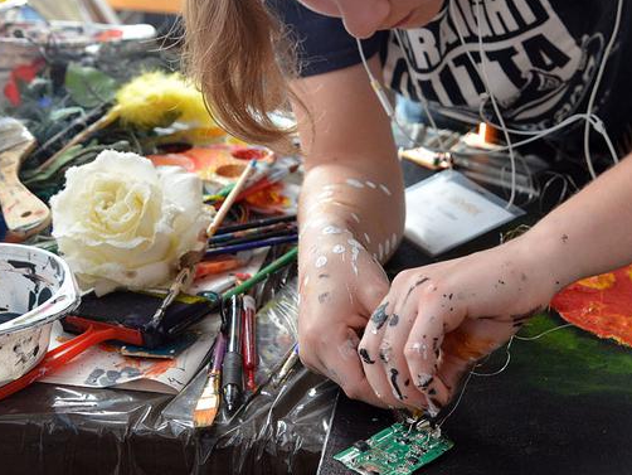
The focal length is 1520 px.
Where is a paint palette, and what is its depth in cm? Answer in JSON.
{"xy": [215, 161], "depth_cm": 133.3}
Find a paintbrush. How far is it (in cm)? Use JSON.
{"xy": [199, 255], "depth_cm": 113.7}
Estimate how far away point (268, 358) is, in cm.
107.3
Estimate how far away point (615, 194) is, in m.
1.03
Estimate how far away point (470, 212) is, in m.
1.29
